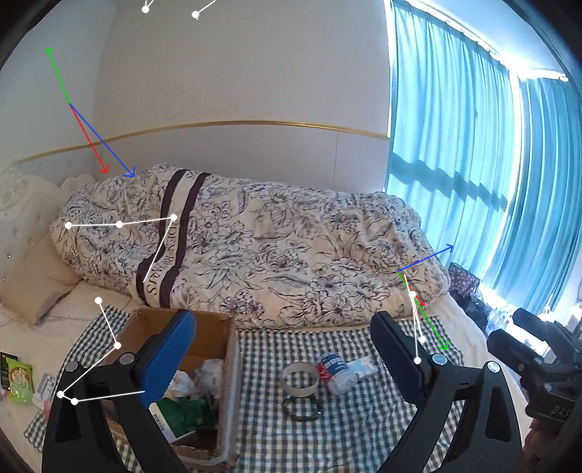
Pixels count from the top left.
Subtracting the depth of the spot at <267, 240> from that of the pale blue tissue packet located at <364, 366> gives -33.1 centimetres.
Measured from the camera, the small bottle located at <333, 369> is 40.1 centimetres away.
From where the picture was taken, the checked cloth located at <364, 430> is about 30.5 centimetres away.
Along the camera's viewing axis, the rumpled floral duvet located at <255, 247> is 75.4 centimetres out.
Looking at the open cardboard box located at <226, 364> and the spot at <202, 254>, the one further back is the spot at <202, 254>.
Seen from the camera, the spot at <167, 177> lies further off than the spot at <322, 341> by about 25.1 centimetres.
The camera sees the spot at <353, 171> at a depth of 121.1 centimetres.
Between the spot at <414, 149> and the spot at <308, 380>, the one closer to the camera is the spot at <308, 380>.
